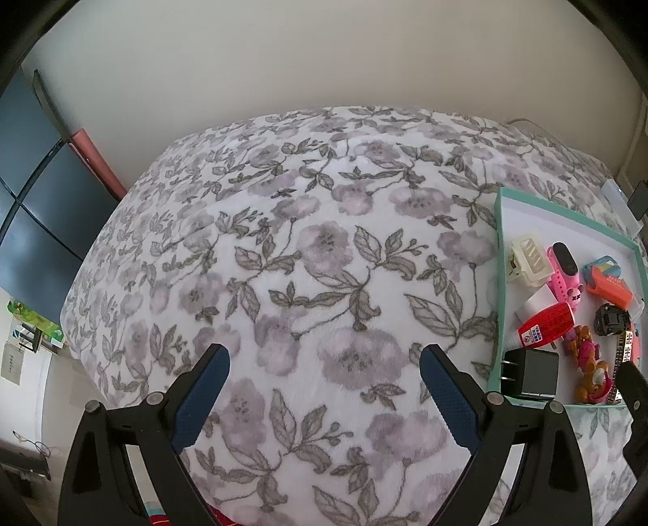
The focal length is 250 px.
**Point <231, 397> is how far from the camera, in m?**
Maybe 0.215 m.

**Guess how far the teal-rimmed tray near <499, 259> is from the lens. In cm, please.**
It's 20.8 cm away.

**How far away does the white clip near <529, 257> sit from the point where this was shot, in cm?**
It's roughly 18.4 cm from the lens.

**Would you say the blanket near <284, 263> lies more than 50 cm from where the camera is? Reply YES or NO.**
NO

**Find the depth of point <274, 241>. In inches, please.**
I'd estimate 11.8 in.

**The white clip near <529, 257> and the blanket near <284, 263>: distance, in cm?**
approx 26.7 cm

